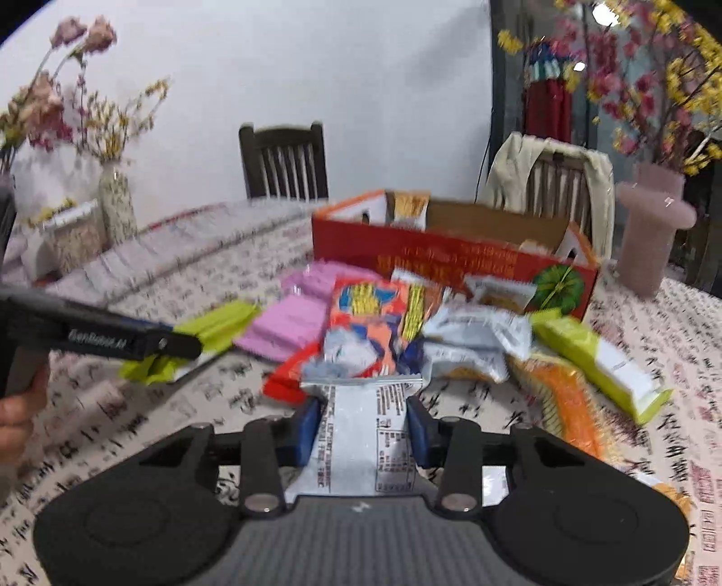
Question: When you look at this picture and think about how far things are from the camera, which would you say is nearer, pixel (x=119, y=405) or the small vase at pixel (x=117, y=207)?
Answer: Depth-wise, of pixel (x=119, y=405) and the small vase at pixel (x=117, y=207), the nearer is pixel (x=119, y=405).

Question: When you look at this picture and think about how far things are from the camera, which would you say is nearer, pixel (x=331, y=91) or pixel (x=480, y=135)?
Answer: Depth-wise, of pixel (x=331, y=91) and pixel (x=480, y=135), the nearer is pixel (x=331, y=91).

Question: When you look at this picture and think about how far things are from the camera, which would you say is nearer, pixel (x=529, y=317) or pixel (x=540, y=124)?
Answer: Depth-wise, of pixel (x=529, y=317) and pixel (x=540, y=124), the nearer is pixel (x=529, y=317).

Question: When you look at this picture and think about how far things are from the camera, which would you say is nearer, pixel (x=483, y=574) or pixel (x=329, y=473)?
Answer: Depth-wise, of pixel (x=483, y=574) and pixel (x=329, y=473), the nearer is pixel (x=483, y=574).

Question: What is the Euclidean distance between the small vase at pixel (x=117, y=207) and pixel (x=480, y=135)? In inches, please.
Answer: The distance from the small vase at pixel (x=117, y=207) to pixel (x=480, y=135) is 67 in.

